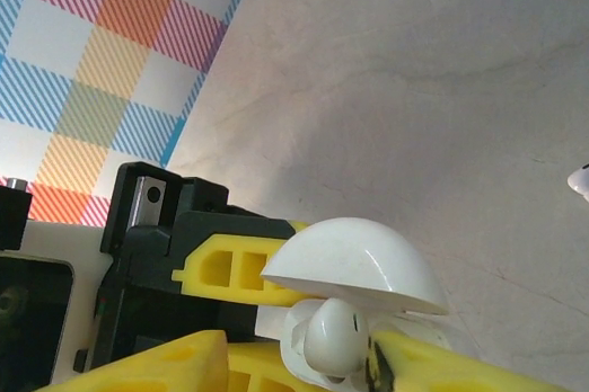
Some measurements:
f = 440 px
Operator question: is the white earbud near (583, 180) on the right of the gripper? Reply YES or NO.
YES.

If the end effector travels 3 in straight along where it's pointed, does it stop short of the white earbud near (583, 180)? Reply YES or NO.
YES.

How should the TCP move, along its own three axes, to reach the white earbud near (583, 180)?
Right: 6.6 in, then down: 1.4 in, then forward: 6.5 in.

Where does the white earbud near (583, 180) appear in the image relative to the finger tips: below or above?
Above.

